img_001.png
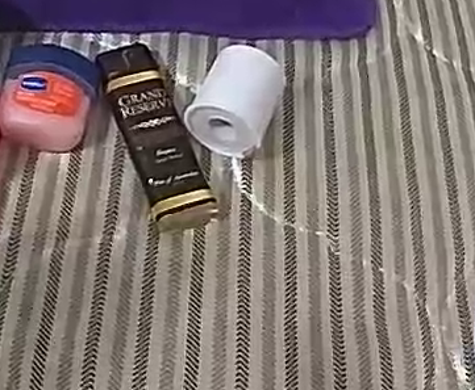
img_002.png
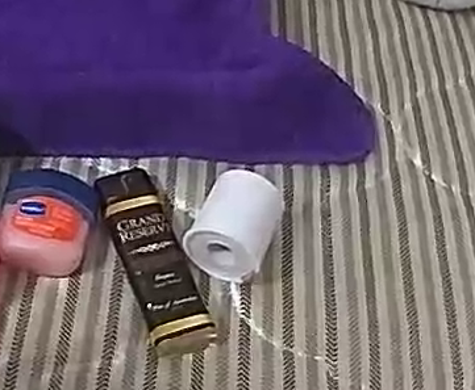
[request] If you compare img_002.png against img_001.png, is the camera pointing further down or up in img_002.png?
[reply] up
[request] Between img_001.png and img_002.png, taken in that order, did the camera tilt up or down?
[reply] up
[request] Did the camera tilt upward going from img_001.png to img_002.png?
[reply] yes
